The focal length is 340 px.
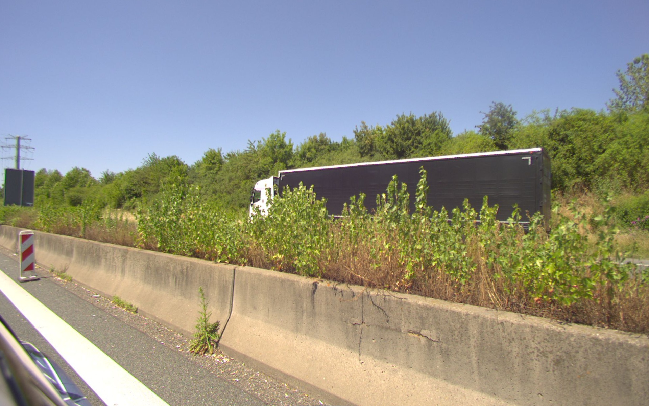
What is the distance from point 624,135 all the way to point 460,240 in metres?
25.8

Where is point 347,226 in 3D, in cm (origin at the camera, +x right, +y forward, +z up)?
(32, 377, -27)

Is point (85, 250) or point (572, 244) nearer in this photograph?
point (572, 244)

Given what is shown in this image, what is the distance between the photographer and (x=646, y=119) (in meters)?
21.0

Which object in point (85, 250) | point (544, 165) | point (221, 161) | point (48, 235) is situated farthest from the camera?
point (221, 161)

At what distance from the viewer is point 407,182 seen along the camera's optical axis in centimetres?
293

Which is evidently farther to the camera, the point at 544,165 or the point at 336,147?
the point at 336,147

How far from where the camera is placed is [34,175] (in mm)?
19171

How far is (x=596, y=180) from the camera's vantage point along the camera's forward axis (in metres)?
10.8

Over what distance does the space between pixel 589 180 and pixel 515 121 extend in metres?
16.8

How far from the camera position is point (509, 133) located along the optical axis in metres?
24.4

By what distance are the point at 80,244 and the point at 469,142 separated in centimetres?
2623

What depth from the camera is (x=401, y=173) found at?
300 centimetres

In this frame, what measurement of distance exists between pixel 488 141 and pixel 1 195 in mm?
30471

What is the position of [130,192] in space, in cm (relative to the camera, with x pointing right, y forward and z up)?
(-3613, 6465, 182)

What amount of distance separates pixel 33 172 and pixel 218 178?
29.1m

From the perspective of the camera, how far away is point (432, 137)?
1170 inches

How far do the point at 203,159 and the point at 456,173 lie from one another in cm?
5122

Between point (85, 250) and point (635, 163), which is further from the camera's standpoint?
point (635, 163)

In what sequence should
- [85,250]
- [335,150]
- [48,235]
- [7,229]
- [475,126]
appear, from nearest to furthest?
[85,250] < [48,235] < [7,229] < [475,126] < [335,150]

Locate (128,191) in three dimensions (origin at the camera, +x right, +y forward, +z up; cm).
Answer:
(-3655, 6460, 196)

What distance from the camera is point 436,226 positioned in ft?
9.24

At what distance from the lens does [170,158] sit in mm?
62632
